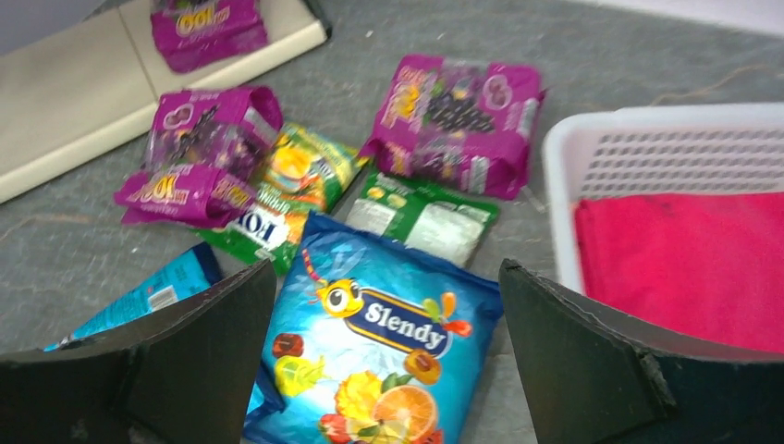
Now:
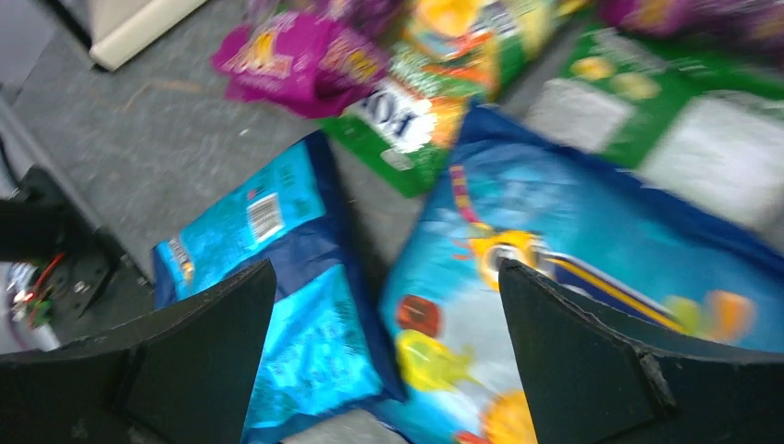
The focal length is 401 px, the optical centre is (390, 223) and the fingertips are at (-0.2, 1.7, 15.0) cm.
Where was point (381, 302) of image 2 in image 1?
[264, 343]
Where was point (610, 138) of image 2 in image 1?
[387, 227]
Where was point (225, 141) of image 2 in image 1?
[115, 258]
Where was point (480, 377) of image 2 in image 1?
[330, 374]
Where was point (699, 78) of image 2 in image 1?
[426, 196]
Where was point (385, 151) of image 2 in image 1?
[258, 250]
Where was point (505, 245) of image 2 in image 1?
[337, 289]
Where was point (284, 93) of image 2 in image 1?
[182, 214]
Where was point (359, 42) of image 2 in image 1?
[236, 181]
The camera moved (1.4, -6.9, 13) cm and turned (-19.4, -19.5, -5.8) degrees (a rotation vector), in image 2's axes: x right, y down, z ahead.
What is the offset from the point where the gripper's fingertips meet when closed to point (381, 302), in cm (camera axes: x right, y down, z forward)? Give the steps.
Match in image 1: (264, 343)
Lens distortion: small
With the camera's turn undone = (264, 343) rotated by (19.4, 19.5, 5.8) degrees = (404, 195)
Parallax in y = 195 - 302 = -107 px
Pixels from centre = 195 - 223 = -28 px
Depth = (focal length * move down - pixels from centre * move ahead) / parallax = (401 * (-6.9) - (-28) * 13) / (-107) = (-2766.9 - (-364)) / (-107) = -2402.9 / (-107) = 22.5 cm
Right of the camera = (x - centre x) * depth / focal length = (381 - 390) * 22.5 / 401 = -0.5 cm
Down from the camera = (y - centre y) * depth / focal length = (302 - 223) * 22.5 / 401 = 4.4 cm
From the fingertips = (right, down, depth) - fingertips = (-0.5, 4.4, 22.5) - (-0.2, 1.7, 15.0) = (-0.3, 2.7, 7.5) cm
Between the fingers? no
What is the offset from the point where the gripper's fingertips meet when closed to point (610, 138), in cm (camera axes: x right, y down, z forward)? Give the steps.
Match in image 1: (387, 227)
Lens distortion: small
With the camera's turn undone = (387, 227) rotated by (19.4, 19.5, 5.8) degrees = (541, 88)
Parallax in x = 541 - 610 = -69 px
Pixels from centre = 541 - 390 = 151 px
Depth = (focal length * move right - pixels from centre * move ahead) / parallax = (401 * 1.4 - 151 * 13) / (-69) = (561.4 - 1963) / (-69) = -1401.6 / (-69) = 20.3 cm
Right of the camera: about 11.3 cm
Down from the camera: about -4.4 cm
From the fingertips = (right, down, depth) - fingertips = (11.3, -4.4, 20.3) - (-0.2, 1.7, 15.0) = (11.5, -6.1, 5.3) cm
Between the fingers? no
